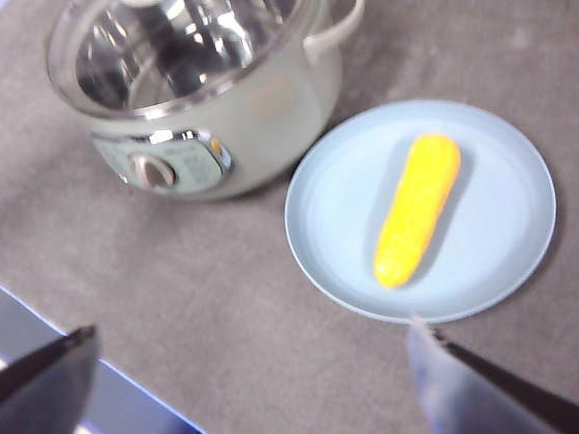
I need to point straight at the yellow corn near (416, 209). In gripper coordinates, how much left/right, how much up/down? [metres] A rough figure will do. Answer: 0.12 metres right; 0.03 metres down
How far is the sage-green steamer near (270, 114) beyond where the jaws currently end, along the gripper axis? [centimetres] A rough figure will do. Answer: about 26 centimetres
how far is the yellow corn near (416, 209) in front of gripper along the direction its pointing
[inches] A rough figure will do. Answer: about 9 inches
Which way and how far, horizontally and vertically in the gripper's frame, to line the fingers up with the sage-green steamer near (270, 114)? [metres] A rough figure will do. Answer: 0.01 metres right; 0.04 metres up
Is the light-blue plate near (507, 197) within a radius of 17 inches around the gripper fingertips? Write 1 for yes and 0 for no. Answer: 1
